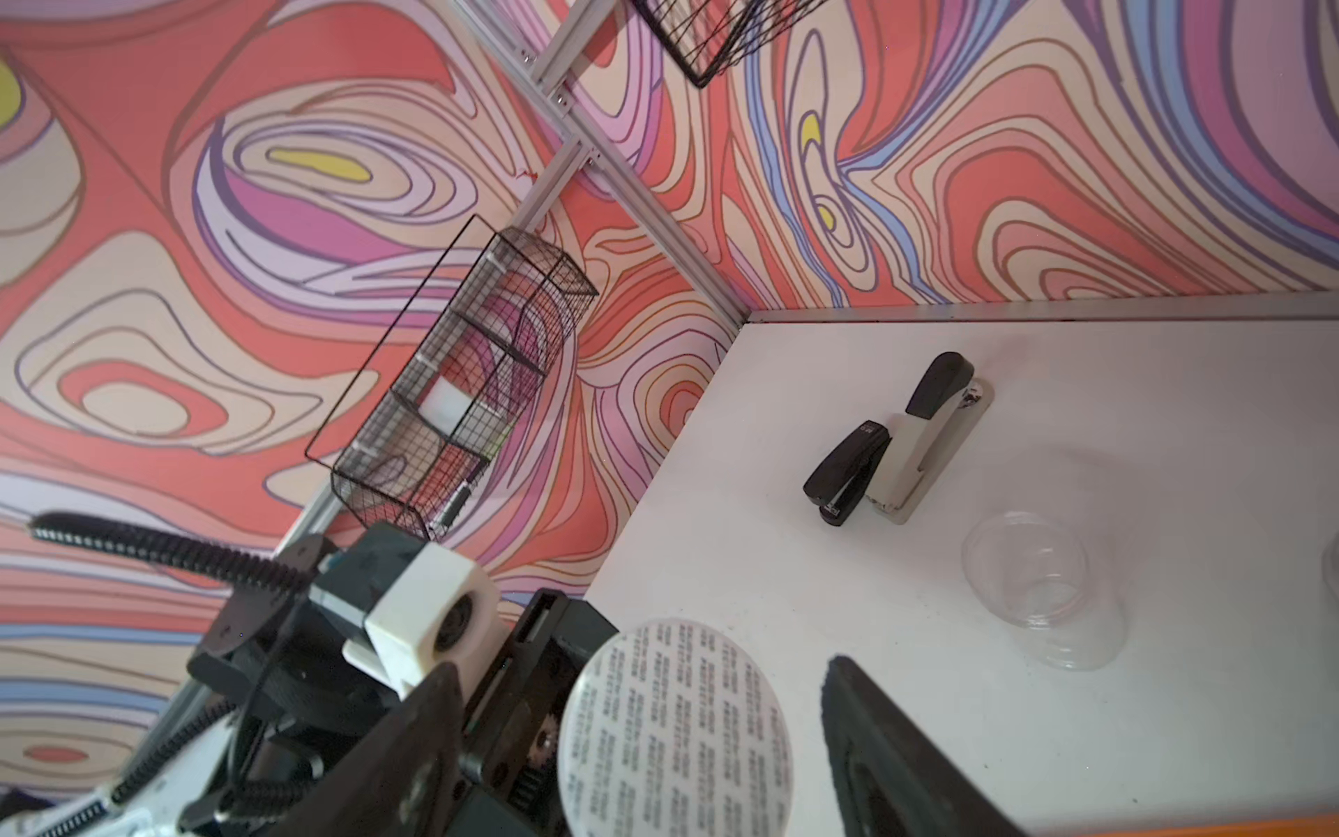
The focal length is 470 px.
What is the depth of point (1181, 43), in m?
0.291
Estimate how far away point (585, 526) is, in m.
0.795
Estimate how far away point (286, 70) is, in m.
0.528
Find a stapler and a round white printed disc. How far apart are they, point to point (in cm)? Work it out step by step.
Stapler: pixel (886, 466), depth ≈ 44.2 cm
Round white printed disc: pixel (671, 736), depth ≈ 10.3 cm
Difference in the image plane ≈ 22.1 cm
Depth difference = 44.2 − 10.3 = 33.9 cm
Distance = √(difference in the image plane² + depth difference²) = √(22.1² + 33.9²) = 40.5 cm
